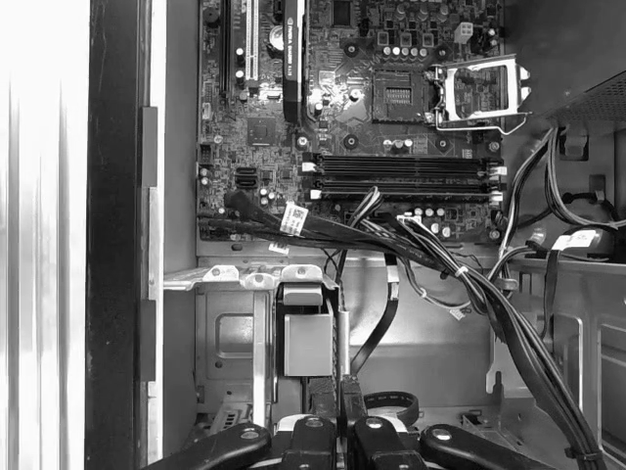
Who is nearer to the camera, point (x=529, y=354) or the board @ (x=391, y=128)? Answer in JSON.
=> {"answer": "point (x=529, y=354)"}
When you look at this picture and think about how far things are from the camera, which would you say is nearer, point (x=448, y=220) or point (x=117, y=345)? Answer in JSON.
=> {"answer": "point (x=117, y=345)"}
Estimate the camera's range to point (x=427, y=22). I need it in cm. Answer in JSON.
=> {"answer_cm": 31}
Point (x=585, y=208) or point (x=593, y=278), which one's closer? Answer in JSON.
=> {"answer": "point (x=593, y=278)"}
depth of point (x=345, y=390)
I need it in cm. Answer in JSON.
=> {"answer_cm": 14}
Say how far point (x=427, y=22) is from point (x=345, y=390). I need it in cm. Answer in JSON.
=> {"answer_cm": 30}
